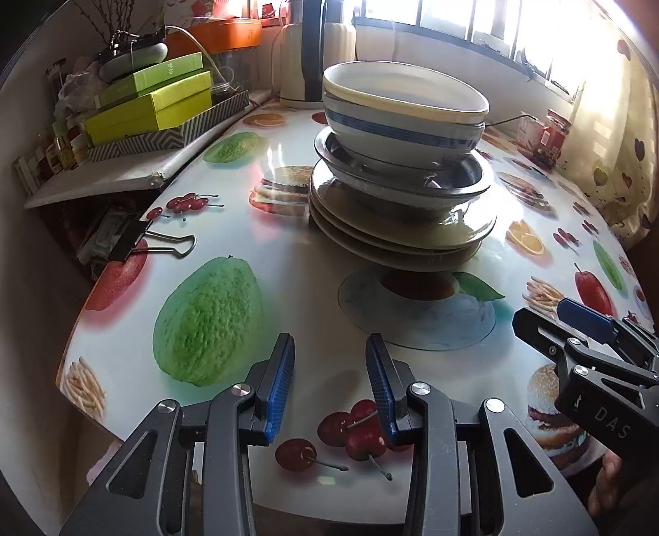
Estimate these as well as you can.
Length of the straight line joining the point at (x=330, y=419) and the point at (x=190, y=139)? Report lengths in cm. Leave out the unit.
40.1
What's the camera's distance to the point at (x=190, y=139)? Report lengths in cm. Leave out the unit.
30.4
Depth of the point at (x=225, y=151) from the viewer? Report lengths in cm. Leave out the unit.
27.1
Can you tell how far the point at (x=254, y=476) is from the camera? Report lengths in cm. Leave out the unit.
8.9
